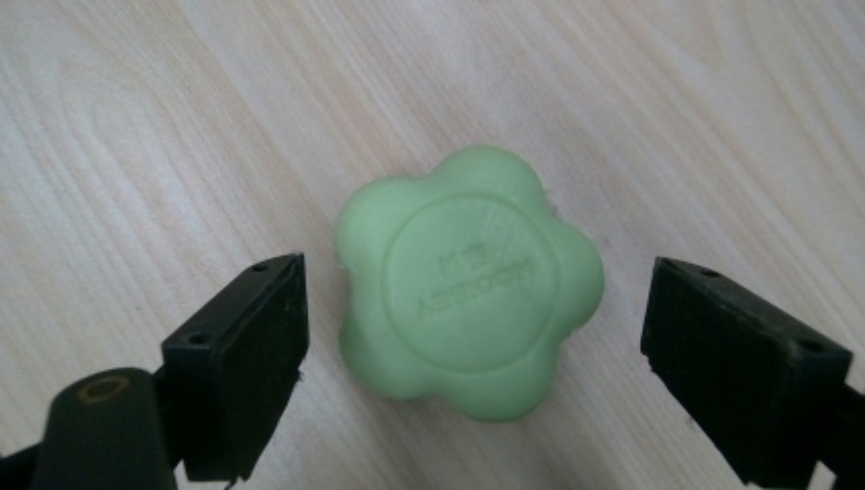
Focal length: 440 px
Looking at the green soap, how wide is it? Tell me briefly.
Answer: I'd estimate 0.057 m.
Say the depth of the green soap. Tell me briefly.
Answer: I'd estimate 0.096 m.
